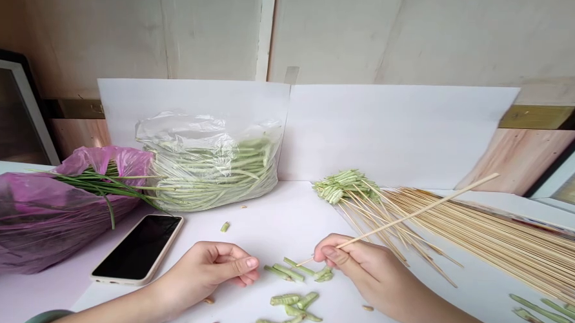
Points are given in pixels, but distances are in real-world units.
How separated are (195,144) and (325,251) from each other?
0.331m

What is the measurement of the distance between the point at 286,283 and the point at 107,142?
0.662 metres

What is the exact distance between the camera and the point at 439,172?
74.2cm

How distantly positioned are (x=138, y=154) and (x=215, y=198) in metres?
0.192

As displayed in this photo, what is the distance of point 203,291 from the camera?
177mm

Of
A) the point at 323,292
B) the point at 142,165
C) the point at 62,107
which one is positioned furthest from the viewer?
the point at 62,107

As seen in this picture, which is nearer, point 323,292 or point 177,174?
point 323,292

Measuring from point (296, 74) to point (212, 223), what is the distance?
518 mm

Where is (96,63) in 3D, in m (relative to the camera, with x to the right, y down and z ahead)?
(-0.493, -0.351, 0.421)

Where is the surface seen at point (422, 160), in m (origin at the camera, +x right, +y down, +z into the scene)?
(0.367, -0.001, 0.719)

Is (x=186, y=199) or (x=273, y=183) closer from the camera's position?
(x=186, y=199)

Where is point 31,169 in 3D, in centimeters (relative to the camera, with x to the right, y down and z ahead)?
(-46.1, 1.8, 25.1)

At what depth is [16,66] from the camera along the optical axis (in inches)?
12.74

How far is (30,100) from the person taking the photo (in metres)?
0.364

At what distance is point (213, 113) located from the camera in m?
0.508

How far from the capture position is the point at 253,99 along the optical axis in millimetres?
531

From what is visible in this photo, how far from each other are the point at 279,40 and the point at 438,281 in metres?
0.668

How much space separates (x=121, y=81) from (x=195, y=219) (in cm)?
51.1

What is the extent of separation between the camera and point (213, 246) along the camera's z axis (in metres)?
0.222

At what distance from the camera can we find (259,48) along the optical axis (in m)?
0.493

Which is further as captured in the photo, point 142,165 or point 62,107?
point 62,107

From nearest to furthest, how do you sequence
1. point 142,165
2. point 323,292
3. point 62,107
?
point 323,292, point 142,165, point 62,107

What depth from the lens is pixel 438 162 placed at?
28.60 inches
